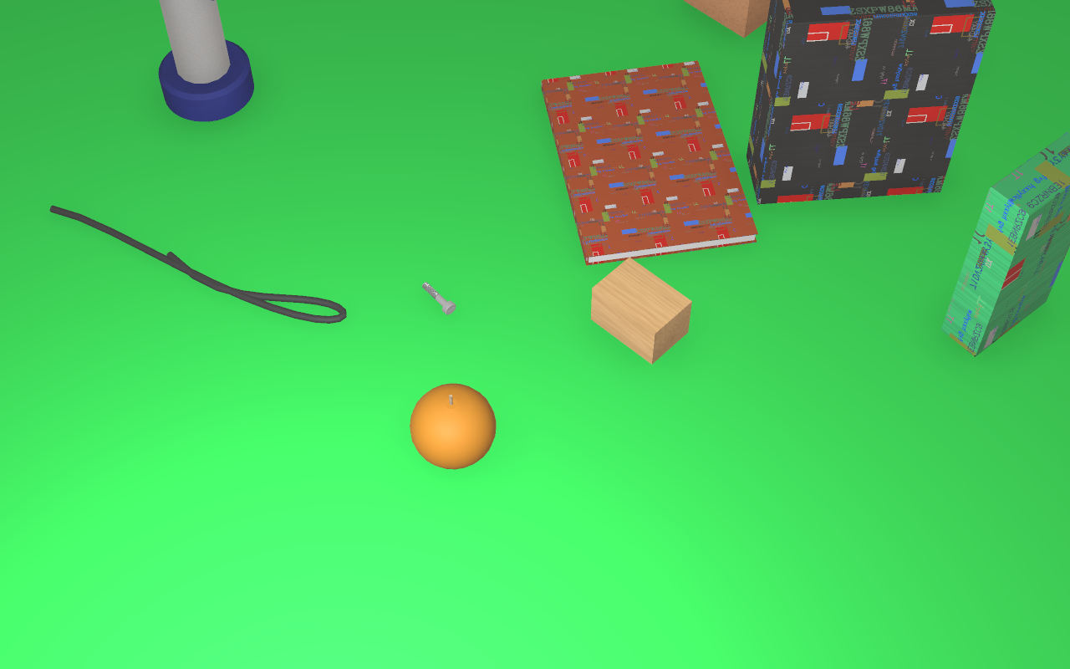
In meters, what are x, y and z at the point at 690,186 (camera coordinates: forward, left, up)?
(1.348, -0.138, 0.131)

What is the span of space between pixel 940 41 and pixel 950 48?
0.046ft

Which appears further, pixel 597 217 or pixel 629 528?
pixel 597 217

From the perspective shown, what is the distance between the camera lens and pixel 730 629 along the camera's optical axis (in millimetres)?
1101

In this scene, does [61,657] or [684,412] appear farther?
[684,412]

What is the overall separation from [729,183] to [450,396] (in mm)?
364

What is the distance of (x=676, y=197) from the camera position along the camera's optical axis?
4.394 feet

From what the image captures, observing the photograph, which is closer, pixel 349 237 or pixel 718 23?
pixel 349 237

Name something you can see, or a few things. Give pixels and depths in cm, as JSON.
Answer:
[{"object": "book", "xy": [646, 163], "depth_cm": 136.5}]

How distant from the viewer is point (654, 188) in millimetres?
1346

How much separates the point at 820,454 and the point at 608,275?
0.733 feet

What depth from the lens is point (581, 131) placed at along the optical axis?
4.556ft

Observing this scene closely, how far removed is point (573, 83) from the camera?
1.43 metres

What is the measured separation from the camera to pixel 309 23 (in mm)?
1496

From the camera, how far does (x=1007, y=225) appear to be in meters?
1.13

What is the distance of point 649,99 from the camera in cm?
141.3

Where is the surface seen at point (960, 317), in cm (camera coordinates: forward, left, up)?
(123.4, -34.5, 1.4)

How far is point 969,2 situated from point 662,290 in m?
0.33
